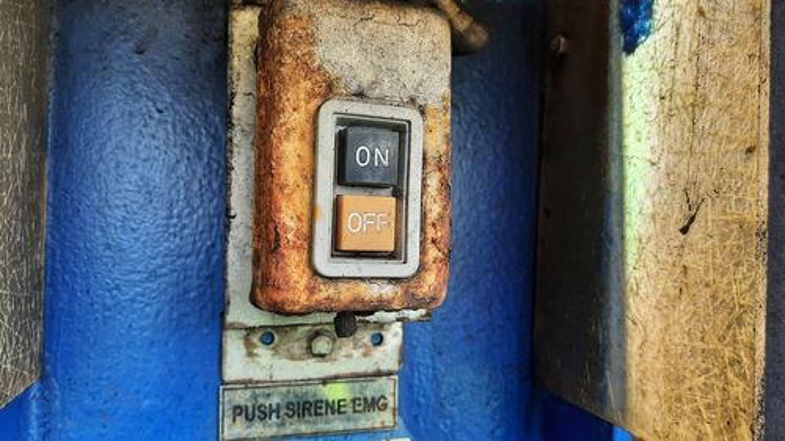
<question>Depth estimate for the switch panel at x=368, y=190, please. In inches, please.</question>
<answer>16 inches.</answer>
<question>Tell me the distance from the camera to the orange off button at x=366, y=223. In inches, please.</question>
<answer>16 inches.</answer>
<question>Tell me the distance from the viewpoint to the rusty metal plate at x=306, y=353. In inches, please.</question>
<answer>18 inches.</answer>
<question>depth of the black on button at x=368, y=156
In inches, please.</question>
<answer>16 inches.</answer>
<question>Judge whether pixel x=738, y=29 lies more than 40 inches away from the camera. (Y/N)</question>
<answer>N.</answer>
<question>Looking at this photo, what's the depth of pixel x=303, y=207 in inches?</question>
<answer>16 inches.</answer>
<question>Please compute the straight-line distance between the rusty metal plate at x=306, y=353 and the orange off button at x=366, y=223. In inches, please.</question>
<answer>3 inches.</answer>
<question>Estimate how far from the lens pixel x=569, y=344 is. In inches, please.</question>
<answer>19 inches.</answer>
